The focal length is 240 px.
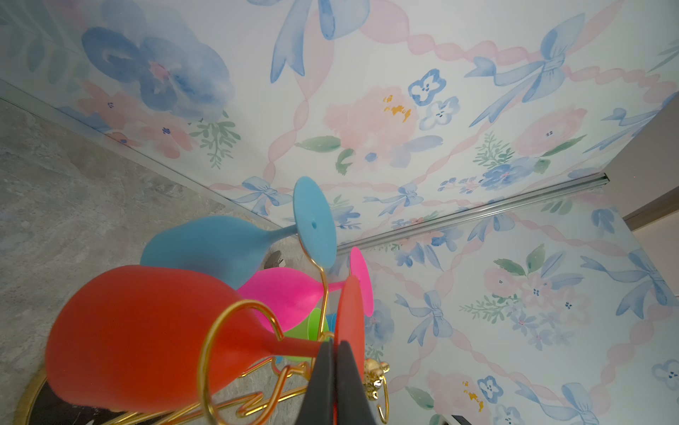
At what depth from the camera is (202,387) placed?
0.10 meters

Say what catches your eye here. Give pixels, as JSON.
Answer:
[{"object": "light blue wine glass", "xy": [205, 247]}]

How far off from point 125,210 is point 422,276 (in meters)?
0.85

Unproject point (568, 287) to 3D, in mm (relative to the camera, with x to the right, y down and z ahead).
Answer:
(694, 188, 703)

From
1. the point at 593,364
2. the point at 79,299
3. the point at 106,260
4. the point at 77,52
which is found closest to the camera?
the point at 79,299

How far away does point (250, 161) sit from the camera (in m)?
0.48

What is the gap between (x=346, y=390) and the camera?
0.07 metres

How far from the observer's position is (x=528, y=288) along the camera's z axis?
0.74 metres

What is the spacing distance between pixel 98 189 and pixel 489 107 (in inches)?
25.68

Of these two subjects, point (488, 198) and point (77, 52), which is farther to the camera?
point (488, 198)

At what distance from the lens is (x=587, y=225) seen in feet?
2.40

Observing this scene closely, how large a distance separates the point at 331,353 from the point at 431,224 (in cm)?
89.5

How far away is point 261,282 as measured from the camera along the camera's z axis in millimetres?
290

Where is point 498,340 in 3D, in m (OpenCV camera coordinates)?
(0.504, 0.348, 0.729)

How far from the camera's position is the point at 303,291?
0.29 meters

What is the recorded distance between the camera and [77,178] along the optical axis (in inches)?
12.12

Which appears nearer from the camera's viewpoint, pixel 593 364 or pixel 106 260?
pixel 106 260

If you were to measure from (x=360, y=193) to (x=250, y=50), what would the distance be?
0.43m
